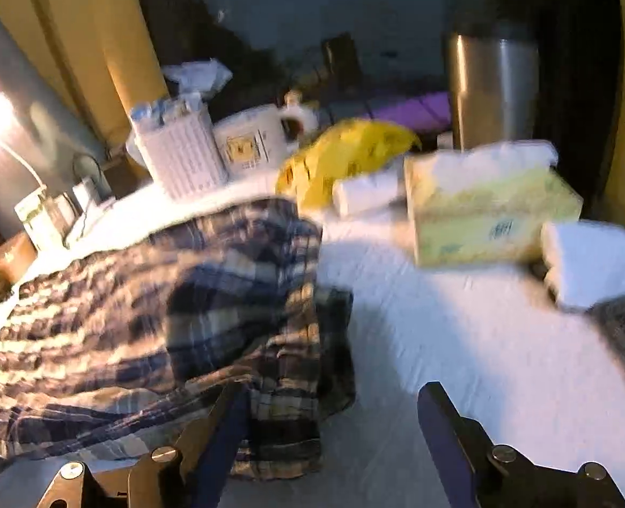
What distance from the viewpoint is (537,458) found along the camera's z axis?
0.341 feet

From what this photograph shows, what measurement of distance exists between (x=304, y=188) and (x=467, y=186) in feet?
0.540

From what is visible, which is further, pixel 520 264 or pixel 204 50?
pixel 204 50

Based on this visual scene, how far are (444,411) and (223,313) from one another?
0.108 meters

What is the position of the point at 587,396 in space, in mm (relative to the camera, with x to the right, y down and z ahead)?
(146, 70, 116)

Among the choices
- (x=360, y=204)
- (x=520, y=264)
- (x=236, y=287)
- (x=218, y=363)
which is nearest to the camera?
(x=218, y=363)

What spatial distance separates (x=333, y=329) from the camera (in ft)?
0.525

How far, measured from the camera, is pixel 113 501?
0.051 meters

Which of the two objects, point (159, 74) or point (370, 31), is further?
point (370, 31)

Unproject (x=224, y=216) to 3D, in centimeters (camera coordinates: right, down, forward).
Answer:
(-6.5, -2.8, 23.6)

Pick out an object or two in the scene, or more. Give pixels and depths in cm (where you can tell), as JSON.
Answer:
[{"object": "pants", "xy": [149, 312]}, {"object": "tissue box", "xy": [487, 210], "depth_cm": 18.0}, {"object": "yellow bag", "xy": [342, 157], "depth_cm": 29.9}, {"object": "steel flask", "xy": [492, 87], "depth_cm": 21.8}, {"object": "white mug", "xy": [251, 140], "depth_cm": 41.7}]

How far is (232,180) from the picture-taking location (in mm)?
449

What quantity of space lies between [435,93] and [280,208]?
0.402m

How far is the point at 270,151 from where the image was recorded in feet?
1.422

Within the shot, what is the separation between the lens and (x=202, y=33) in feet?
1.402

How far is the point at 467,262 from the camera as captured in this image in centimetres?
20.5

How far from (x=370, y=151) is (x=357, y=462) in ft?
0.891

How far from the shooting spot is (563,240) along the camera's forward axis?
15.5 centimetres
